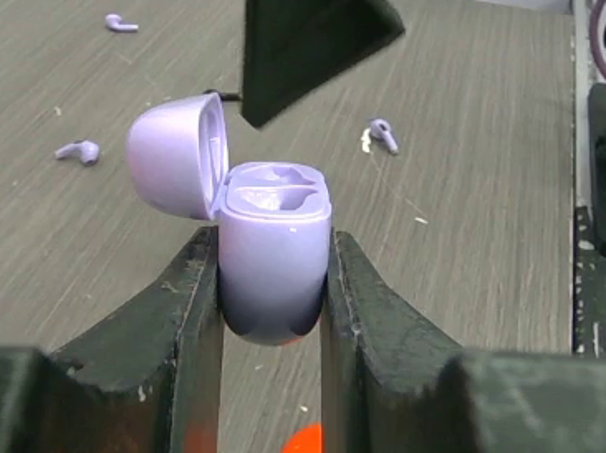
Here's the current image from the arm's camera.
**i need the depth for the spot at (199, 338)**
0.097 m.

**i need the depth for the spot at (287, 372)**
0.348 m.

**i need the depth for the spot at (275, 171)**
0.136 m.

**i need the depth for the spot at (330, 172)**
0.466 m.

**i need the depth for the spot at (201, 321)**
0.099 m.

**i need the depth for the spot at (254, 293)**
0.113 m.

